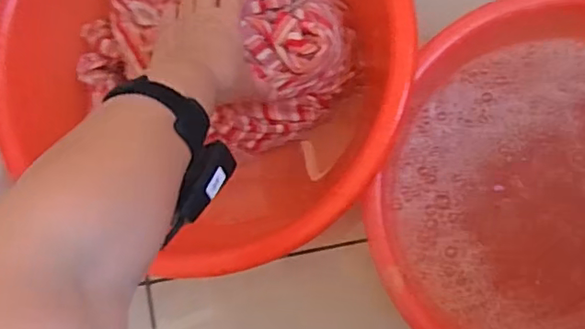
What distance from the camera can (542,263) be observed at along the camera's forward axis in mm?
577

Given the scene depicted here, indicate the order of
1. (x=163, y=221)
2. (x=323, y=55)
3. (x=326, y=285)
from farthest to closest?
(x=326, y=285) → (x=323, y=55) → (x=163, y=221)

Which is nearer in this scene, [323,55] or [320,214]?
[320,214]

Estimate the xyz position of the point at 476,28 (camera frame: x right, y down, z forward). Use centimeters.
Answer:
(16.9, -12.5, 52.4)

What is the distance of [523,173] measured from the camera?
58.5 centimetres

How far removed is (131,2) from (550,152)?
0.474 m

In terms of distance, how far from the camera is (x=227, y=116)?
62.1 centimetres

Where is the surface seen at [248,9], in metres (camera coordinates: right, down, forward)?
(-0.043, -0.154, 0.567)

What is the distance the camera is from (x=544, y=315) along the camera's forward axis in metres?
0.572

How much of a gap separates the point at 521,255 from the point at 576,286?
0.058 meters

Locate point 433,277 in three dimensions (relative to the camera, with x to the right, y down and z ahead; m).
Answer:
(0.145, 0.115, 0.587)

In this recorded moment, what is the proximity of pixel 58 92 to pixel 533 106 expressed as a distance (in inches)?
20.40

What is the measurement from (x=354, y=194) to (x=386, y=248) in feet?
0.197

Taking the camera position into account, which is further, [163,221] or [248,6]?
[248,6]

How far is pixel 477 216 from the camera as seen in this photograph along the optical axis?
1.938ft

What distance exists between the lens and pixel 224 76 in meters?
0.469

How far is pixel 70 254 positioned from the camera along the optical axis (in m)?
0.266

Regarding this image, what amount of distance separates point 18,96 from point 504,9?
0.501m

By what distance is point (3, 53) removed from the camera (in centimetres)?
60.3

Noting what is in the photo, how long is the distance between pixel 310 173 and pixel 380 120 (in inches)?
11.93

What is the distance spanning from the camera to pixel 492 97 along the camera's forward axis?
59.9 centimetres

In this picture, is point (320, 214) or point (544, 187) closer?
point (320, 214)

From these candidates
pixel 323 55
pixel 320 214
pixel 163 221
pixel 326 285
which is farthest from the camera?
pixel 326 285
